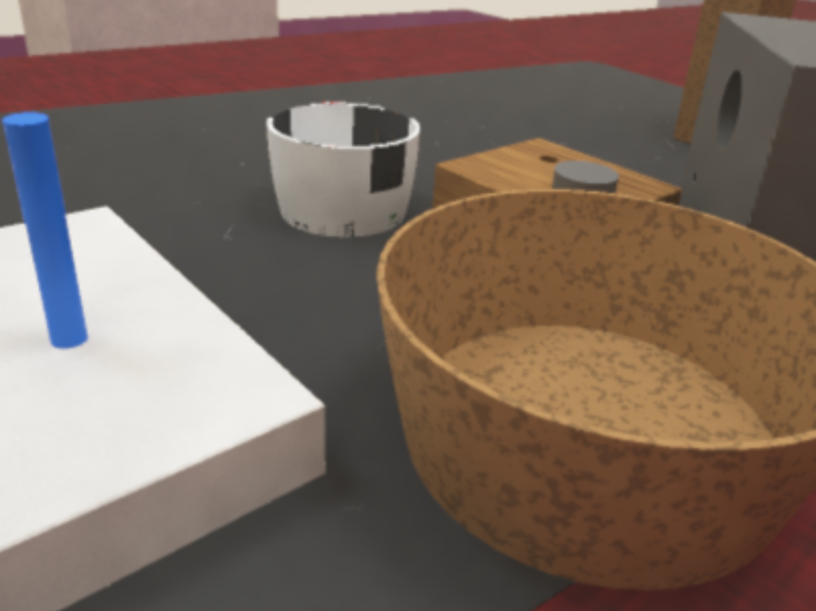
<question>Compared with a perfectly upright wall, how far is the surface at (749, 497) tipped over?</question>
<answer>about 10°</answer>
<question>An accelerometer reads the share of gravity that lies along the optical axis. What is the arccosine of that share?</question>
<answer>about 59°</answer>
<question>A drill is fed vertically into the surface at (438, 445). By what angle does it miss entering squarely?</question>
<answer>about 79°</answer>
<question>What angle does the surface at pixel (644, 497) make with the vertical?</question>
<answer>about 10°</answer>
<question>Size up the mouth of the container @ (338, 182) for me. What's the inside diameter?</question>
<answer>about 5.5 centimetres</answer>
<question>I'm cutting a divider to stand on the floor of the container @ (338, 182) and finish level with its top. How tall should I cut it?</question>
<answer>about 3.2 centimetres</answer>
